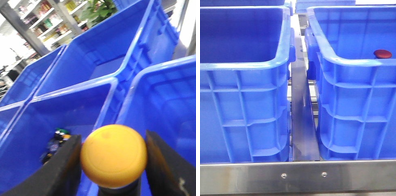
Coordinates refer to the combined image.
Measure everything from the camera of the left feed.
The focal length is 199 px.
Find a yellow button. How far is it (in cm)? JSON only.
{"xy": [114, 154], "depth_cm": 9.7}
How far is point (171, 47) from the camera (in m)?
0.569
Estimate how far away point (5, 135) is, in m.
0.634
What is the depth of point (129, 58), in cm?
41.6
